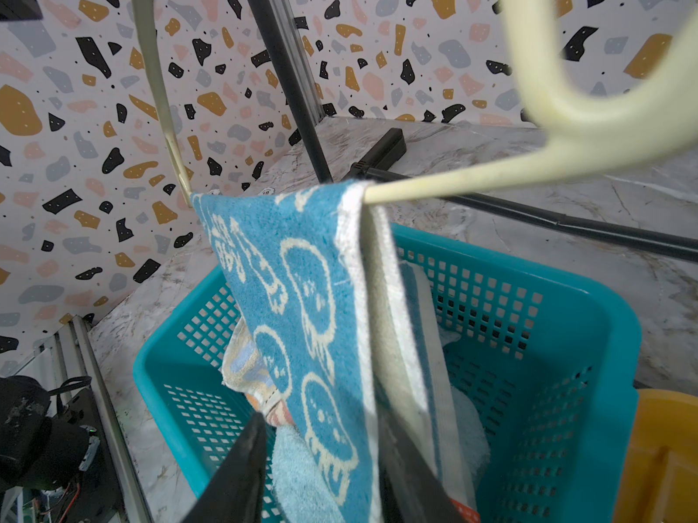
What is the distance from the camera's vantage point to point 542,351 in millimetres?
259

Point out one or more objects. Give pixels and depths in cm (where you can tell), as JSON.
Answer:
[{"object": "teal basket", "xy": [581, 344], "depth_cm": 22.3}, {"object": "teal towel", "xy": [295, 271], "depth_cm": 11.7}, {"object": "cream hanger", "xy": [454, 182]}, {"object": "yellow tub", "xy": [689, 453]}]

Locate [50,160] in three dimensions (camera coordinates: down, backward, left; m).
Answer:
(-0.162, -0.456, 0.515)

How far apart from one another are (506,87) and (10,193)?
0.845m

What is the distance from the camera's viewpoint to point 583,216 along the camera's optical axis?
0.379 metres

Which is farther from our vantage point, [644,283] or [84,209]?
[84,209]

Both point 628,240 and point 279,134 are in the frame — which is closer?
point 628,240

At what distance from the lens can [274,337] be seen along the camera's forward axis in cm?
17.3

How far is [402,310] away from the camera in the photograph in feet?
0.283

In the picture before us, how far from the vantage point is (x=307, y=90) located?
0.765 m

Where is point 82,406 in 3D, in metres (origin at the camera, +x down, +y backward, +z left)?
(0.193, -0.382, 0.379)

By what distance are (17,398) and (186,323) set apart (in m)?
0.173

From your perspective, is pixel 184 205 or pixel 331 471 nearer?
pixel 331 471

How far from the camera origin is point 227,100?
2.123 ft

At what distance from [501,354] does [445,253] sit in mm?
106

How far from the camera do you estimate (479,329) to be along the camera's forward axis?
0.964ft

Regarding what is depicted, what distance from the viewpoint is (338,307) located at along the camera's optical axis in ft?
0.313

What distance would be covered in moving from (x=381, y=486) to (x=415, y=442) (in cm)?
1.7
